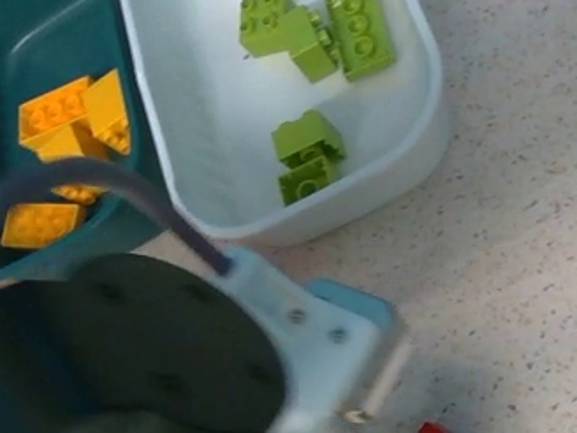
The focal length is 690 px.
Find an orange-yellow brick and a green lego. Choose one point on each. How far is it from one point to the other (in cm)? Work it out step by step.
Orange-yellow brick: pixel (32, 226), depth ≈ 47.2 cm
Green lego: pixel (352, 2), depth ≈ 41.9 cm
Offset across the image ≈ 25.7 cm
Depth offset = 47.2 - 41.9 = 5.3 cm
Straight-line distance = √(offset across the image² + depth offset²) = √(25.7² + 5.3²) = 26.2 cm
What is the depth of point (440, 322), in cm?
37.3
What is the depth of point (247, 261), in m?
0.239
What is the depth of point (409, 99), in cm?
40.5
